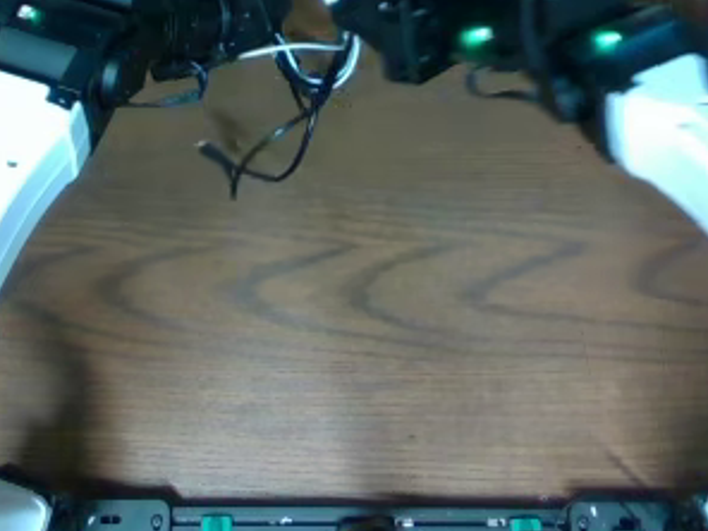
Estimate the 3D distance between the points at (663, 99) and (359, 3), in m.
0.266
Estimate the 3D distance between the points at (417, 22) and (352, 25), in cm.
8.8
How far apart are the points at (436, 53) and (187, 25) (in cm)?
18.6
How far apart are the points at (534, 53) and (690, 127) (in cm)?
11.7
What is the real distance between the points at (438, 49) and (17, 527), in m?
0.396
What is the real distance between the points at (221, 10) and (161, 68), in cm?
7.2
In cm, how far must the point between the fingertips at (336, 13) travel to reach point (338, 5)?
1.0
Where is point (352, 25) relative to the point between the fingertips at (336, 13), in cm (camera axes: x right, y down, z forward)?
1.1, 1.0, -1.5
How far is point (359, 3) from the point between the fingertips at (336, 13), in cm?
3.2
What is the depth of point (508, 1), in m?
0.686
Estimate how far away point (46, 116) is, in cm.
49.2
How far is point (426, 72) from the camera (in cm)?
72.3
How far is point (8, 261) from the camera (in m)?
0.496
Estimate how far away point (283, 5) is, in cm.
74.3
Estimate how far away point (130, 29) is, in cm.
54.6
